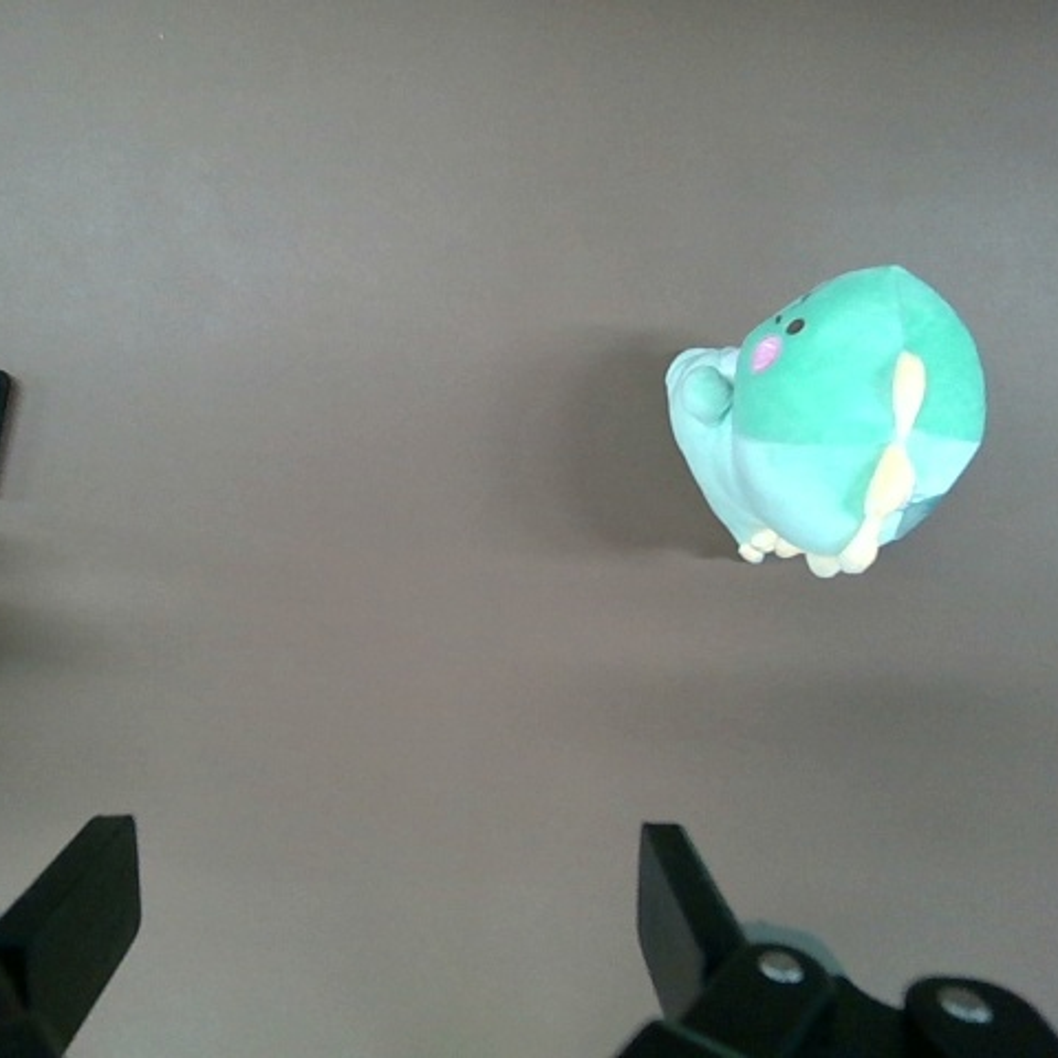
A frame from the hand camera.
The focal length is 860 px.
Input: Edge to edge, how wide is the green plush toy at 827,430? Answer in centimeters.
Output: ~10.9 centimeters
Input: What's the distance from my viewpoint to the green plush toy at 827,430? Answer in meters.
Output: ~0.354 meters
